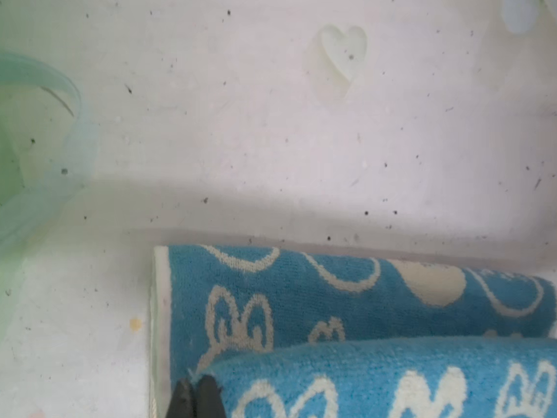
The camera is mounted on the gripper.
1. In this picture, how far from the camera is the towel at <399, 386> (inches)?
5.6 in.
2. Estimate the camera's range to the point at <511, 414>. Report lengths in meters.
0.178 m.
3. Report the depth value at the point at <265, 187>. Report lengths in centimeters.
19.1 cm.
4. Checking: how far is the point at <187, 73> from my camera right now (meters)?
0.171 m.
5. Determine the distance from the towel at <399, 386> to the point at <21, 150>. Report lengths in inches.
7.4 in.
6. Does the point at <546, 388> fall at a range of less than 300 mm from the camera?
Yes.
